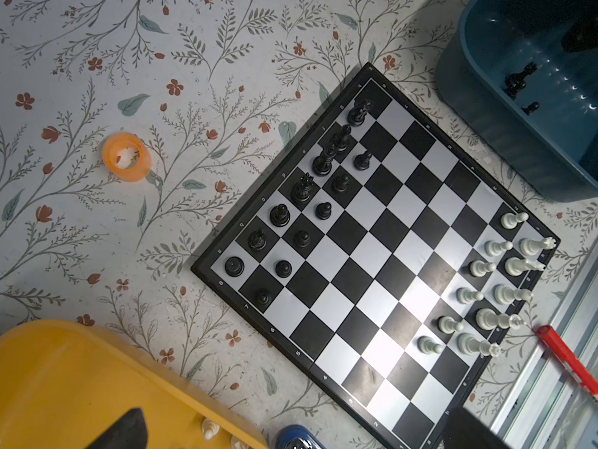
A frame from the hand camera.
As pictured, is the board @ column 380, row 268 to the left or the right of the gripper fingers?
right
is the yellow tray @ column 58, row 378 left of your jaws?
yes
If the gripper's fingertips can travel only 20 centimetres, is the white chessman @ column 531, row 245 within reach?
no
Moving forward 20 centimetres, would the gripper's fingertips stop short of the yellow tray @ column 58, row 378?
no
